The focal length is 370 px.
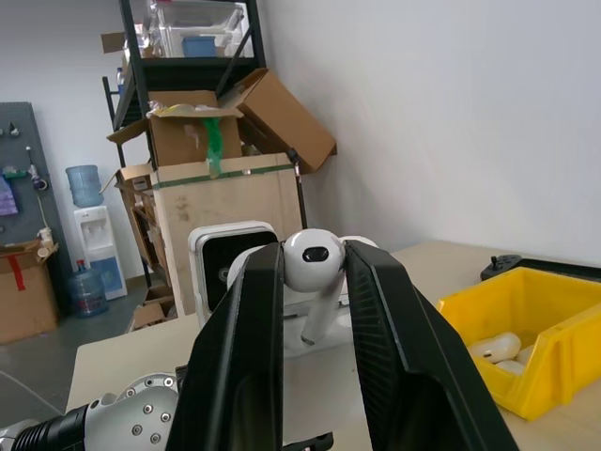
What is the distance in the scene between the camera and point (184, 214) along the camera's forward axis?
3.340ft

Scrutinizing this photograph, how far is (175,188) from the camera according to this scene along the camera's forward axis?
1002 millimetres

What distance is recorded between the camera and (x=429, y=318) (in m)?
0.066

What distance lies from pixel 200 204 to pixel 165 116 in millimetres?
247

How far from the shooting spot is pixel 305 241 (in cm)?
9.7

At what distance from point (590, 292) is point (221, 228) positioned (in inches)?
16.49

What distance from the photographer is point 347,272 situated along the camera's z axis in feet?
0.312

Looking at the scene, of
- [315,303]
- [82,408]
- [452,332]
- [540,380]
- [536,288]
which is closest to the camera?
[452,332]

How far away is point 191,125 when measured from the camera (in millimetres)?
1020

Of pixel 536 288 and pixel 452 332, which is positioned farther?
pixel 536 288

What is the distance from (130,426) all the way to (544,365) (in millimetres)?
324

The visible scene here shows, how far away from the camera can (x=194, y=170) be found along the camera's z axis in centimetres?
102.0

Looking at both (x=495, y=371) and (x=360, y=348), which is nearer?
(x=360, y=348)

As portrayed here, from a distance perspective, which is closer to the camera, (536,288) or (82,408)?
(82,408)

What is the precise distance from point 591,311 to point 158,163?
37.39 inches

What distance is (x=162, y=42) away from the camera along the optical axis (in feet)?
4.466

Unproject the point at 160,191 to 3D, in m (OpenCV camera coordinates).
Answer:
(-0.360, -0.087, 0.986)

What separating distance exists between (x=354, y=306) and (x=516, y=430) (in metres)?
0.321

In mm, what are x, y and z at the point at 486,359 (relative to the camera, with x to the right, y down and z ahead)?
(197, 139, 376)

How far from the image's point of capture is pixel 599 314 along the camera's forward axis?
13.05 inches

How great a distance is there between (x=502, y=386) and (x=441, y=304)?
96 mm

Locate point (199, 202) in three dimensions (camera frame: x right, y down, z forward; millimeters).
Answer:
(-266, -60, 1033)

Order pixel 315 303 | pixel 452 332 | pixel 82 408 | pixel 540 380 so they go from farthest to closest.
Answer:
pixel 540 380
pixel 82 408
pixel 315 303
pixel 452 332
